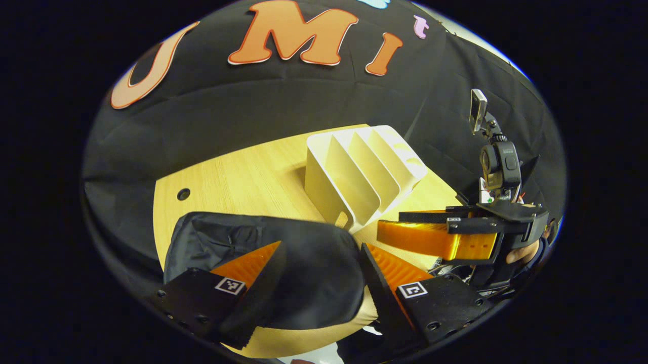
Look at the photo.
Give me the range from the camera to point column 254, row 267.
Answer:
Approx. 0.087 m
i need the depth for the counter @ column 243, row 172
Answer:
Approx. 0.502 m
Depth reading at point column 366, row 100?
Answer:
Approx. 0.654 m
